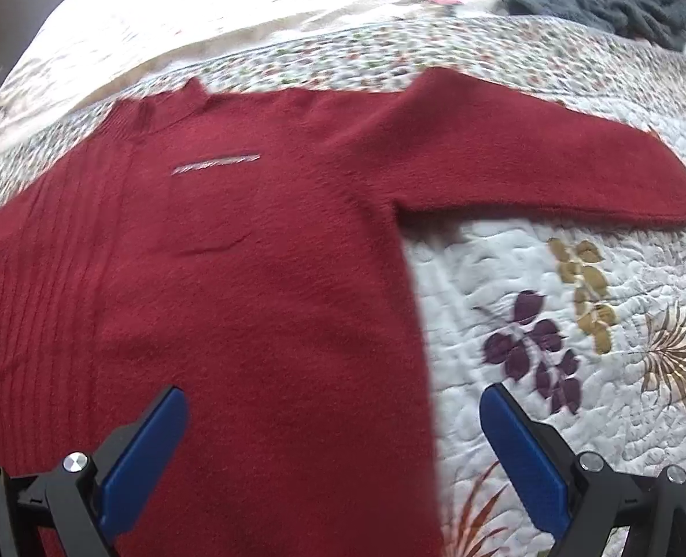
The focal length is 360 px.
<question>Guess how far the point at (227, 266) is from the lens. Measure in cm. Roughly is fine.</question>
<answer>roughly 25 cm</answer>
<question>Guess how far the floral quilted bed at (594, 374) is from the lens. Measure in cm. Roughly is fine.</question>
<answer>roughly 20 cm</answer>
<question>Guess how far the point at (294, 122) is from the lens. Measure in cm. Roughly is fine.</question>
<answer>roughly 32 cm</answer>
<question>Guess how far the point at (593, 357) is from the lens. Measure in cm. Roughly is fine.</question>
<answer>roughly 20 cm</answer>
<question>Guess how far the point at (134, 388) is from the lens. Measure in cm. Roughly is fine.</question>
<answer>roughly 22 cm</answer>
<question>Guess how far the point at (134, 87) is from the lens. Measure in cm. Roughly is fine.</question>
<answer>roughly 39 cm</answer>
